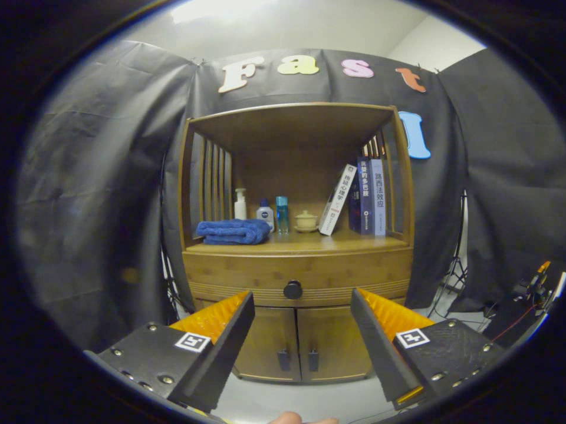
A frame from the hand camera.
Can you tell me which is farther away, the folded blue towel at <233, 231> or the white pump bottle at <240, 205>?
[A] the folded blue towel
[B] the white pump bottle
[B] the white pump bottle

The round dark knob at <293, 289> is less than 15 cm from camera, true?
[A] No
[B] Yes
[A] No

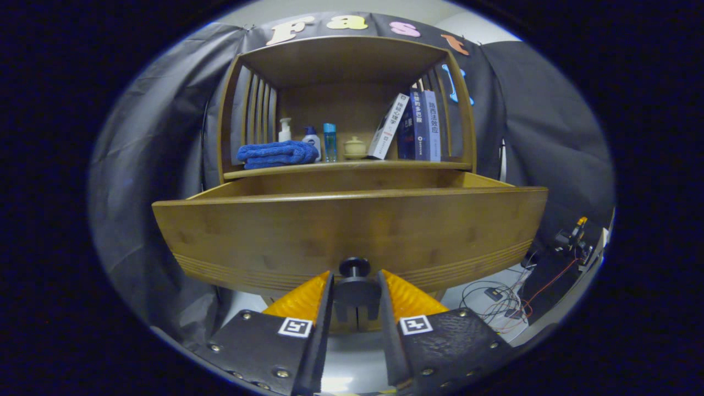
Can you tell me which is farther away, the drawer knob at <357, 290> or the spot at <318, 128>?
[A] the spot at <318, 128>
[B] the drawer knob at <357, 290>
[A] the spot at <318, 128>

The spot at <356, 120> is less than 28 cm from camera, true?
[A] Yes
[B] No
[B] No

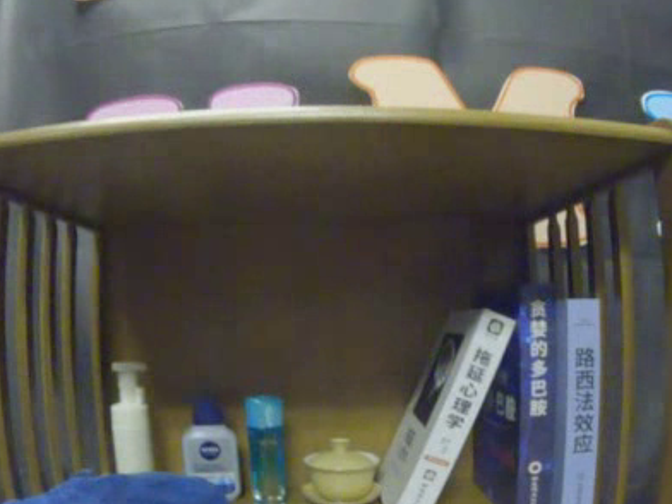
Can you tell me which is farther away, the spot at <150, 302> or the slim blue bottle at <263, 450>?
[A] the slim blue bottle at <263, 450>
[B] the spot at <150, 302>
[B] the spot at <150, 302>

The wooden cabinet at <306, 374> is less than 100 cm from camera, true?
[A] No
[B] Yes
[B] Yes

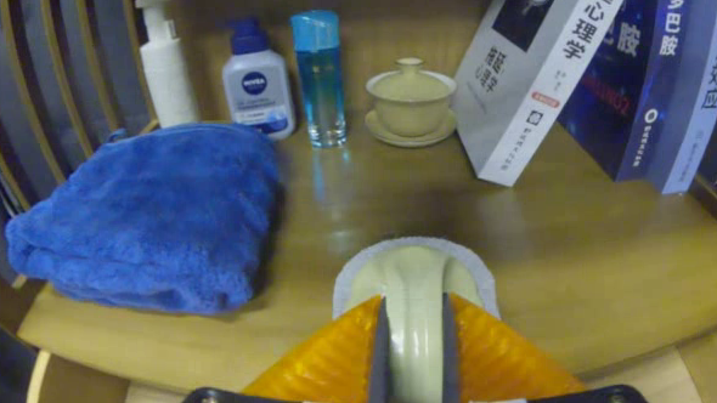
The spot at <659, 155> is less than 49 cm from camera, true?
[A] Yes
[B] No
[A] Yes

